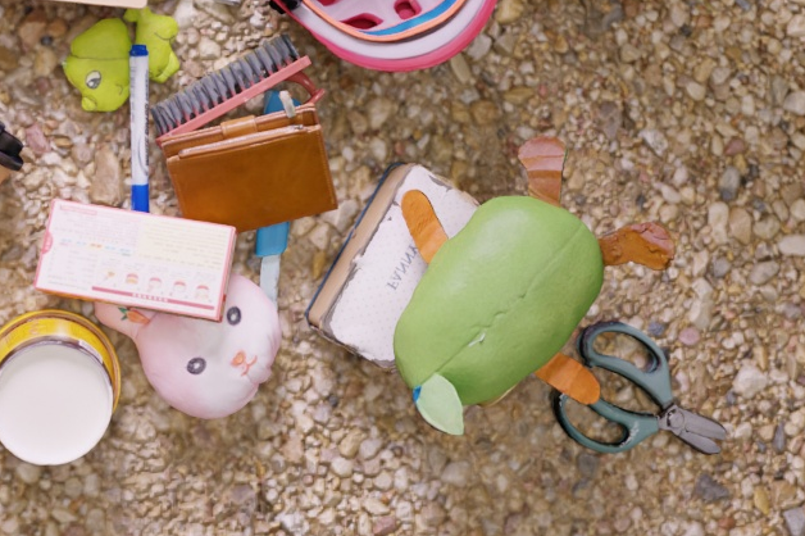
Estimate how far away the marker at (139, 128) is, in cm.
98.6
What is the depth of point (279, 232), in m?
1.007
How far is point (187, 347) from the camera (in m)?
0.956
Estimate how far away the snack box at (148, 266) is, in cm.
96.2
